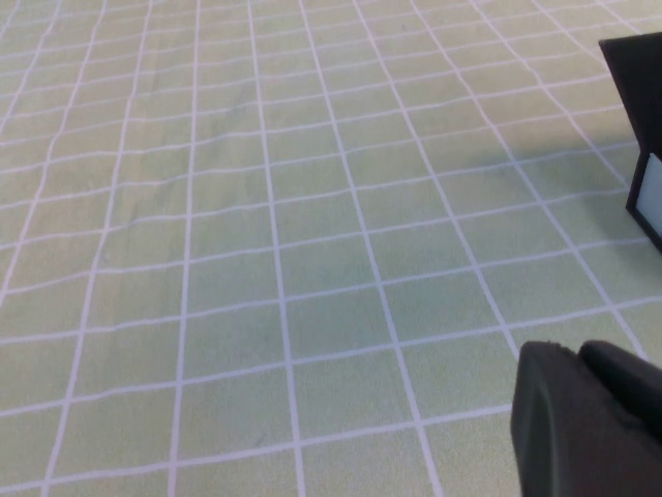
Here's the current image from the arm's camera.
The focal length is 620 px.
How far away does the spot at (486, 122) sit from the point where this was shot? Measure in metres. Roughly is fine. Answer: The spot at (486, 122) sits about 0.40 metres away.
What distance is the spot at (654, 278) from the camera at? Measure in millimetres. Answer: Somewhere near 285 millimetres.
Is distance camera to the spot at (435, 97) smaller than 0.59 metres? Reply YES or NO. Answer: YES
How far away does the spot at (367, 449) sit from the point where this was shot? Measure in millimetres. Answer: The camera is 237 millimetres from the spot at (367, 449).
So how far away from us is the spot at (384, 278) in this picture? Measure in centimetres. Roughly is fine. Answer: Depth: 30 centimetres.
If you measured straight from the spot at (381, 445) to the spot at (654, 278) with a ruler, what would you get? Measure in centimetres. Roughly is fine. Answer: roughly 15 centimetres
